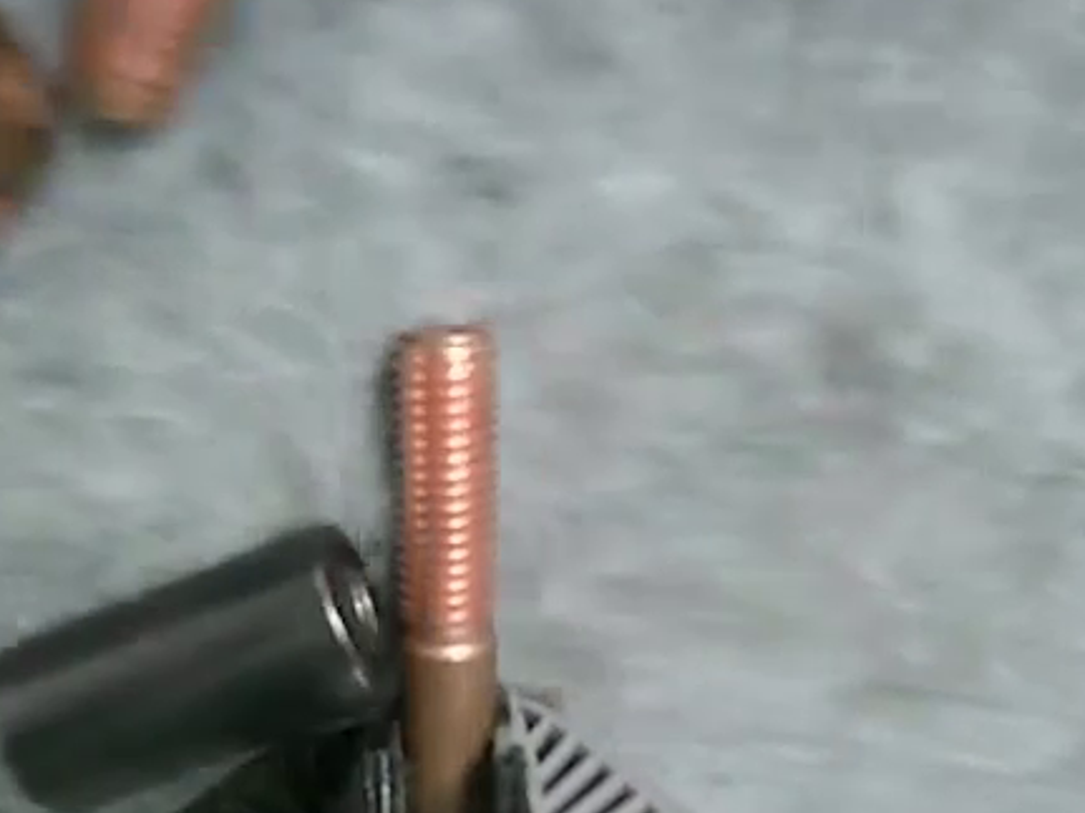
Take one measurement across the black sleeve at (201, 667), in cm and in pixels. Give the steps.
Physical size: about 4.1 cm
Opposite edges: (7, 732), (382, 607)
Apparent size = sqrt((382 - 7)^2 + (732 - 607)^2) = 395 px
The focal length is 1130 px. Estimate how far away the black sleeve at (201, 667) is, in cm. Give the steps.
Distance = focal length * physical size / apparent size = 1130 * 4.1 / 395 = 11.7 cm
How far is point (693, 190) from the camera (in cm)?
9.8
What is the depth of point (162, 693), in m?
0.114
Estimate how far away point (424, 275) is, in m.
0.101
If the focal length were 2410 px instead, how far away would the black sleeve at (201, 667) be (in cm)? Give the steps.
Distance = focal length * physical size / apparent size = 2410 * 4.1 / 395 = 25.0 cm
